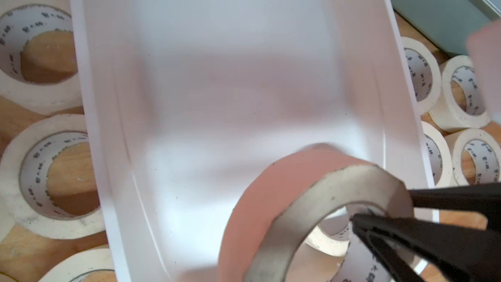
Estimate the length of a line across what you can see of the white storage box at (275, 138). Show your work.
Real size ≈ 33.3 cm
Opposite edges: (95, 170), (416, 114)
Size in pixels = √((416 − 95)² + (170 − 114)²) = 326 px
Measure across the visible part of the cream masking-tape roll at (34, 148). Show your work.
Real size ≈ 10.5 cm
Opposite edges: (35, 123), (56, 238)
Size in pixels = √((56 − 35)² + (238 − 123)²) = 117 px
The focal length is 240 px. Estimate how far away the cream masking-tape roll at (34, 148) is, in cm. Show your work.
Distance = focal length × real size / size in pixels = 240 × 10.5 / 117 = 21.5 cm
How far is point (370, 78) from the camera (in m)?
0.339
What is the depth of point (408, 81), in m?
0.291
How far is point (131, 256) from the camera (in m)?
0.197
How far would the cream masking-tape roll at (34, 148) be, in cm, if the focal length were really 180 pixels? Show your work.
Distance = focal length × real size / size in pixels = 180 × 10.5 / 117 = 16.2 cm
